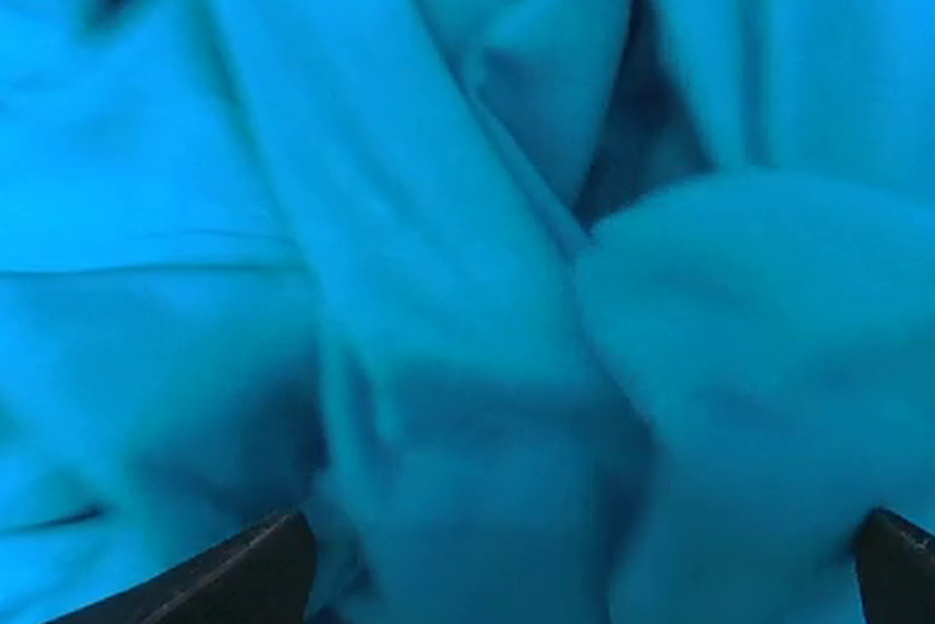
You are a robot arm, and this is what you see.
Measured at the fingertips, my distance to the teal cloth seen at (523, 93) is 0.066 metres.
